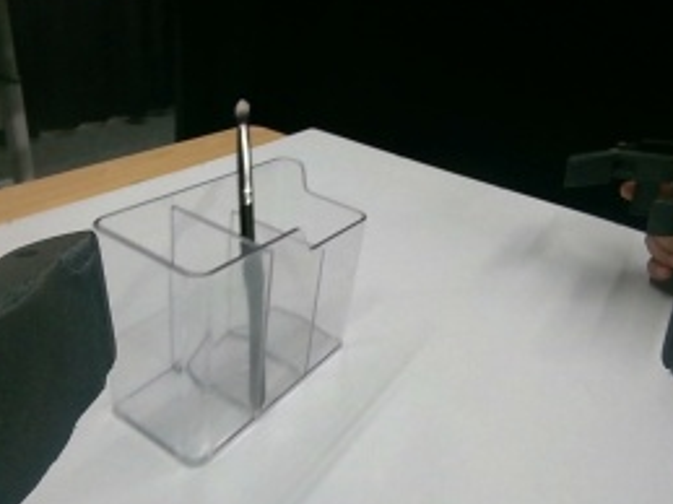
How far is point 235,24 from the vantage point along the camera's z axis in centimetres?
131.3

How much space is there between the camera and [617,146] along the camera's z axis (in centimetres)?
44.4

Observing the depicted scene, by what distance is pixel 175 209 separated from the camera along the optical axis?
0.838 feet

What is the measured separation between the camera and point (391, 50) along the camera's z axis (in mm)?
977

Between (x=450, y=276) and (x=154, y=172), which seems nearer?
(x=450, y=276)

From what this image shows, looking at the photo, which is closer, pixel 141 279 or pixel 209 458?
pixel 141 279

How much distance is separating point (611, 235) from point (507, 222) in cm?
10.5

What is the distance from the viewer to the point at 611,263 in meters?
0.496

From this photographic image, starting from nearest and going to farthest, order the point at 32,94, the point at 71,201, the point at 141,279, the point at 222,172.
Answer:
the point at 141,279
the point at 71,201
the point at 222,172
the point at 32,94

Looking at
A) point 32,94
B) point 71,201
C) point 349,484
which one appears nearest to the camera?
point 349,484

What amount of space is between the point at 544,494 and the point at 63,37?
102.28 inches

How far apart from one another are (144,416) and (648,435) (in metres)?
0.270

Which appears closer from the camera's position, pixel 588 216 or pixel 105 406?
pixel 105 406

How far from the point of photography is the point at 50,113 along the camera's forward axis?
242.8 cm

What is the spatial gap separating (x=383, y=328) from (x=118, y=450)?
6.95 inches

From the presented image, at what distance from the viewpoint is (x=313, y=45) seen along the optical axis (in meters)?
1.121

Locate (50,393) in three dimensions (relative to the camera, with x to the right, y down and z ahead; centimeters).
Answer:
(-3.8, 1.9, 7.4)

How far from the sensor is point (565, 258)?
49.2 centimetres

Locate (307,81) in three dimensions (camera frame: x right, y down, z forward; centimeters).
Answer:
(-5.7, -34.2, 115.5)

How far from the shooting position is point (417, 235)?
0.499 meters

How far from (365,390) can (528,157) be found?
0.620 meters

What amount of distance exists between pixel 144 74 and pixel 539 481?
2.817 metres

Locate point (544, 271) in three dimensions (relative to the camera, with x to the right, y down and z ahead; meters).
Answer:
(0.174, 0.017, 0.468)
